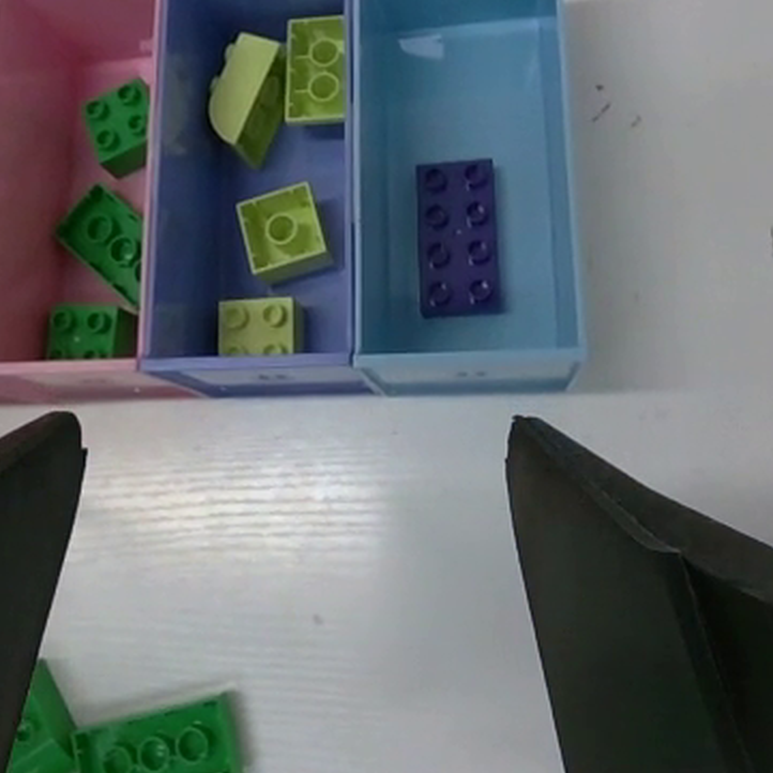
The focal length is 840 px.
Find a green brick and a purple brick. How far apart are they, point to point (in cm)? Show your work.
Green brick: pixel (172, 752), depth ≈ 32.1 cm
Purple brick: pixel (459, 228), depth ≈ 33.9 cm
Gap in the image plane ≈ 23.3 cm
Depth gap = 33.9 - 32.1 = 1.8 cm
Straight-line distance = sqrt(gap in the image plane^2 + depth gap^2) = sqrt(23.3^2 + 1.8^2) = 23.4 cm
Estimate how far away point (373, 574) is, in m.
0.33
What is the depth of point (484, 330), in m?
0.34
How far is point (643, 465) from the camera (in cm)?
31.7
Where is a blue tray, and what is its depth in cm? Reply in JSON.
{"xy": [459, 26], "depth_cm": 36.7}
